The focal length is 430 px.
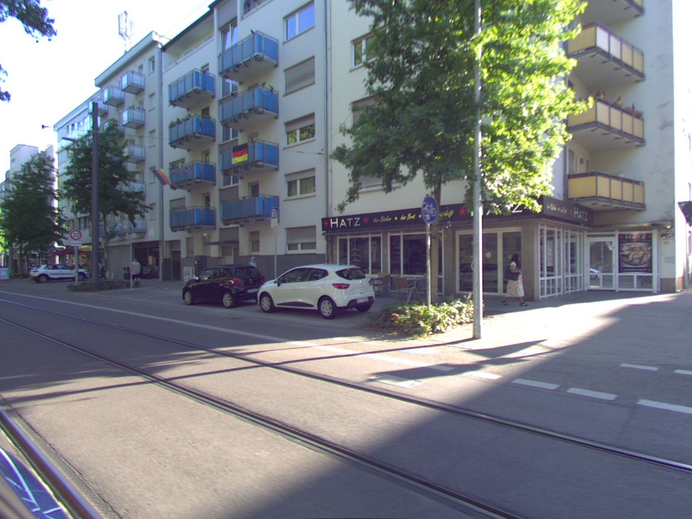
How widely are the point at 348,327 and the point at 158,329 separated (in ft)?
15.3

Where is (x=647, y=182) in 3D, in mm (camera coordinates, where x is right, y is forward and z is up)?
(12854, 18041, 3192)

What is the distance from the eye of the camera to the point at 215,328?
1083 centimetres

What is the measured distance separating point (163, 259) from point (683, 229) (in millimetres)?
32271

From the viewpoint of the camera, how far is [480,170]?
9.69 m

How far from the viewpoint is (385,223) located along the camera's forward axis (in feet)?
57.5

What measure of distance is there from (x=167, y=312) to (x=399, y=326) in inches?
371

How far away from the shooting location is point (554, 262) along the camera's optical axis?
15527 mm

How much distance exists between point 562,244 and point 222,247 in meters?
18.5

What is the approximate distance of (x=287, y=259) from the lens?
74.7 ft

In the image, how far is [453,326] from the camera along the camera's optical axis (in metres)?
9.62

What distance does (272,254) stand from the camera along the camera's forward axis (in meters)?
23.7

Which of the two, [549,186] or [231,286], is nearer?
[549,186]

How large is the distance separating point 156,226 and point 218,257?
8819 mm

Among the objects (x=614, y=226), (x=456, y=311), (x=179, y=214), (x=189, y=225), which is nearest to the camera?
(x=456, y=311)

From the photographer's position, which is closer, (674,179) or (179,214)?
(674,179)

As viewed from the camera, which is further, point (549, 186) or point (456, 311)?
point (549, 186)

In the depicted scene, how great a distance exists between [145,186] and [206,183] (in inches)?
395

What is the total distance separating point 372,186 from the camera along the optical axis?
19019mm

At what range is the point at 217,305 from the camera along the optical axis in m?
15.5

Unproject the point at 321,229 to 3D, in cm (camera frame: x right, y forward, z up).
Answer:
(-121, 2104, 143)

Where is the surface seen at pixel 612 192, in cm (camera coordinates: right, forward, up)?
(1029, 1639, 252)

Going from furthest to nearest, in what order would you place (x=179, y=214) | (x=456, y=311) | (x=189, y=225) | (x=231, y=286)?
(x=179, y=214)
(x=189, y=225)
(x=231, y=286)
(x=456, y=311)
